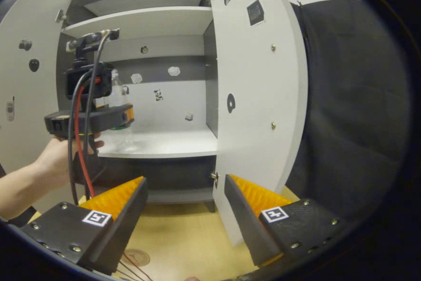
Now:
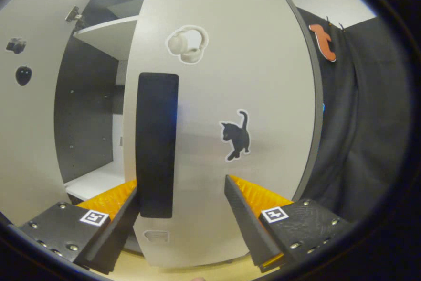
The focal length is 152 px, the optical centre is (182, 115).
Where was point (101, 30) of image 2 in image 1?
[84, 25]
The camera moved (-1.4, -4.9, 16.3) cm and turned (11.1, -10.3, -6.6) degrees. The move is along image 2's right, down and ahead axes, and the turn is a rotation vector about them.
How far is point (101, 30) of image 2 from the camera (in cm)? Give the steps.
Same point in image 1: (84, 25)
Lens distortion: too large to triangulate
Depth by eye ≈ 28.2 cm
